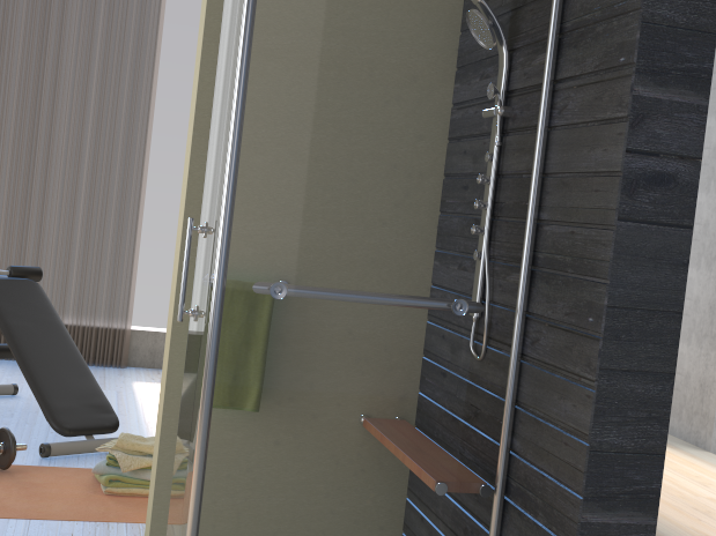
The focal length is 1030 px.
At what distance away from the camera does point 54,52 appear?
22.1ft

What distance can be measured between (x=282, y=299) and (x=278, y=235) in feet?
0.54

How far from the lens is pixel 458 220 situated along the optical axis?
2.71 meters

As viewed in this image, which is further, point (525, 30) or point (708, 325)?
point (708, 325)

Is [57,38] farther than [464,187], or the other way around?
[57,38]

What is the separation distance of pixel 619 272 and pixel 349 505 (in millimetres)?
935

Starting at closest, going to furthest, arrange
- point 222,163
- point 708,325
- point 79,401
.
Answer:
point 222,163, point 79,401, point 708,325

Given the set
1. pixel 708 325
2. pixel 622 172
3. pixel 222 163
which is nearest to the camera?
pixel 622 172

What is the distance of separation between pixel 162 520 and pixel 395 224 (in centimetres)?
144

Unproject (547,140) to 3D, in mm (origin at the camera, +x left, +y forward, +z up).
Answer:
(-513, 2770, 346)

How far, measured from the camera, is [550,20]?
2733mm

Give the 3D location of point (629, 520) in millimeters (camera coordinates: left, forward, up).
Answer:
(-642, 2439, -596)

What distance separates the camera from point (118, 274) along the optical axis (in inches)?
273

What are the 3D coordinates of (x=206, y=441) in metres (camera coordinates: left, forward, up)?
(0.38, 2.60, -0.44)

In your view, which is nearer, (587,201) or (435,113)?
(587,201)

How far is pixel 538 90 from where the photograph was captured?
2.74 m

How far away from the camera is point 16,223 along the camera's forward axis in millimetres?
6765

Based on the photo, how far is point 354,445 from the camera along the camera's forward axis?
8.84 ft

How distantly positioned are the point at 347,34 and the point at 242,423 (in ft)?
3.37

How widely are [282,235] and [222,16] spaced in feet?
2.73

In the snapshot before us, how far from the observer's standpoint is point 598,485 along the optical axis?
94.9 inches

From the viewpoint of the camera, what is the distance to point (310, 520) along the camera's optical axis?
2.68 meters

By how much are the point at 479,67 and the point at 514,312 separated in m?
0.66
